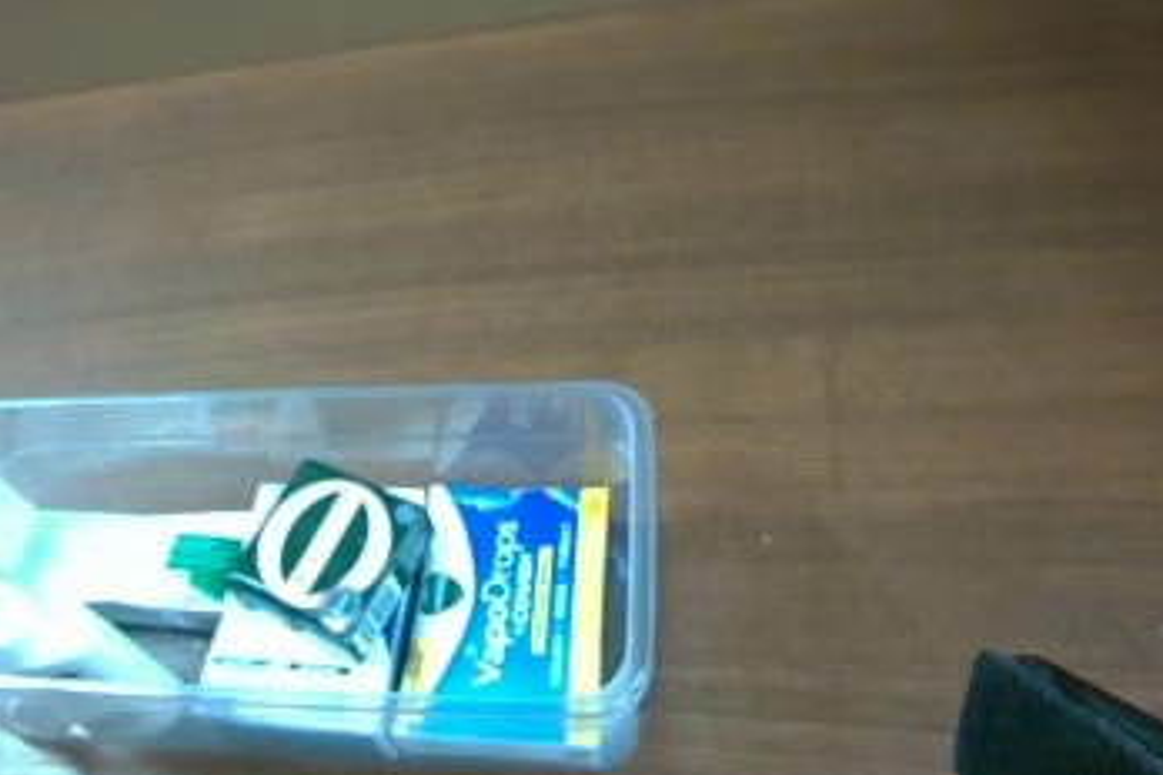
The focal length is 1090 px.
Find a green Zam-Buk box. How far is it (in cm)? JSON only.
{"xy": [332, 556], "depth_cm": 43.5}
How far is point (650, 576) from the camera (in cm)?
38.3
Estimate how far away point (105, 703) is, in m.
0.447
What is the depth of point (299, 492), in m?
0.457
